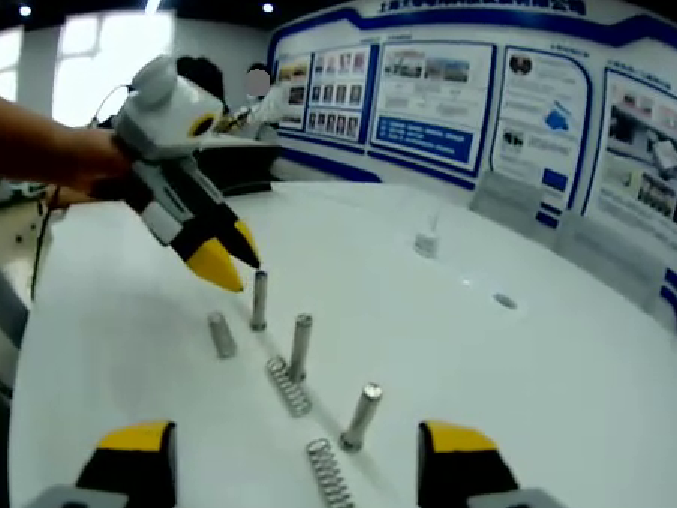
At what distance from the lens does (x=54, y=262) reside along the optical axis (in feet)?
1.004

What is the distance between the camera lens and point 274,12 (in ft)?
12.447

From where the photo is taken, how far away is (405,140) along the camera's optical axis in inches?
102.44

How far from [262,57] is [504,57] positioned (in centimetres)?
373.9

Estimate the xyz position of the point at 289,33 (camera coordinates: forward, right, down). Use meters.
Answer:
(3.662, -0.572, -3.157)

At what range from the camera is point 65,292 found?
0.848 feet

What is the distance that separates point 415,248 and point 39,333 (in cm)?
55.2

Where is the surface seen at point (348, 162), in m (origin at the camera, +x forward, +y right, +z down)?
(3.222, 0.116, -0.959)

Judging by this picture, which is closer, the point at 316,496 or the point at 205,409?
the point at 316,496

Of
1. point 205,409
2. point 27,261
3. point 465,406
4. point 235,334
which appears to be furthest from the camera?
point 27,261

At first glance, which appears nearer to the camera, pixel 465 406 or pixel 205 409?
pixel 205 409

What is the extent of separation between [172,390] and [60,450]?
0.102m

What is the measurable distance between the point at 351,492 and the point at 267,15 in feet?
17.878

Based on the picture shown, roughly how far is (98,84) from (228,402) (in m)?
4.720

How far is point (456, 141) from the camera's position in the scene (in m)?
2.222

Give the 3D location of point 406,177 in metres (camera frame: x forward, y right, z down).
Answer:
(2.677, 0.606, -0.671)

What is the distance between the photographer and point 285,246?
474mm

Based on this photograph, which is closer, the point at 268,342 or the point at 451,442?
the point at 451,442

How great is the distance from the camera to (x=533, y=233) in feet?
6.095

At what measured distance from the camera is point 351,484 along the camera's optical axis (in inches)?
6.20

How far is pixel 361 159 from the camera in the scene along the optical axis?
306.4 centimetres

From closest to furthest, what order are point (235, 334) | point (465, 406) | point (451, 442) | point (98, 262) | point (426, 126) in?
point (451, 442), point (465, 406), point (235, 334), point (98, 262), point (426, 126)

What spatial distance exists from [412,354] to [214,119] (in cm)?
27.9
